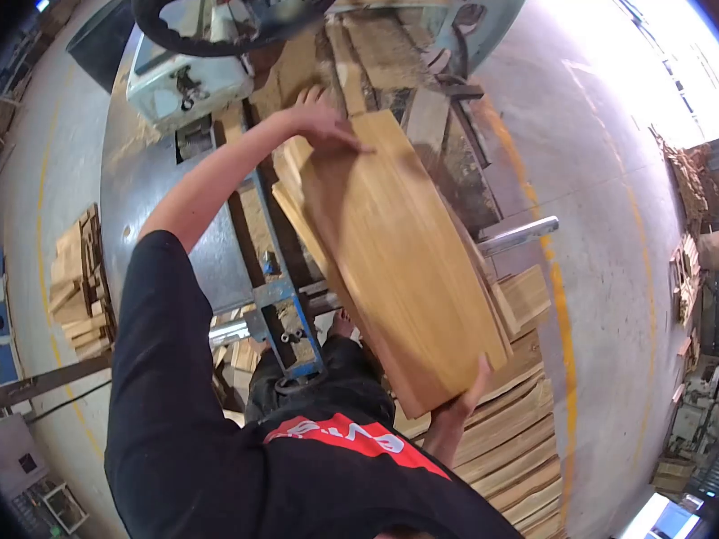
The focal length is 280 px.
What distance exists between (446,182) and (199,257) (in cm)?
56.8

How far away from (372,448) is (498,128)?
6.399 feet

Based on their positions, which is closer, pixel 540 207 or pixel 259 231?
pixel 259 231

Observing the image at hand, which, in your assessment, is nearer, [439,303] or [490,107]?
[439,303]

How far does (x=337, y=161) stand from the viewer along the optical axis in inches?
16.96

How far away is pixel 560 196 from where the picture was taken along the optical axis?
1520 millimetres

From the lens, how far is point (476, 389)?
0.385m

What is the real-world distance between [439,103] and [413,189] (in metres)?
0.313

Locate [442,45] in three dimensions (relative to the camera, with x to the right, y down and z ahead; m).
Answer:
(0.497, -1.354, 1.200)

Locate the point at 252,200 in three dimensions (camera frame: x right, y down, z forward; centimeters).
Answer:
(-21.5, -14.0, 51.8)

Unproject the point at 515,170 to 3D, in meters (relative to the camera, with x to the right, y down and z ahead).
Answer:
(1.019, -0.650, 1.515)

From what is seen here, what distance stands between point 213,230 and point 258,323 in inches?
8.90

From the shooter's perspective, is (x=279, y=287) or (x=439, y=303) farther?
(x=279, y=287)

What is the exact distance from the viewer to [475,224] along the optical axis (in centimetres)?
57.6

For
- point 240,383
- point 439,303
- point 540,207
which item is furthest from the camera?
point 540,207

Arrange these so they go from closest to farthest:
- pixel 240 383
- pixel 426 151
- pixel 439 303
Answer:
1. pixel 439 303
2. pixel 426 151
3. pixel 240 383

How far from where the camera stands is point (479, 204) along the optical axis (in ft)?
1.883

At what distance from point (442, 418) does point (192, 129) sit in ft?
2.698

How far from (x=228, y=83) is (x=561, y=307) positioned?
81.25 inches

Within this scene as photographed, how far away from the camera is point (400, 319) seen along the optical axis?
0.403m

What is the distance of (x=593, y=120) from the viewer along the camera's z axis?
1574 millimetres

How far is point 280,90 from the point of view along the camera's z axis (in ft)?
1.793

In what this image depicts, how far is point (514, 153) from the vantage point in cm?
152.4
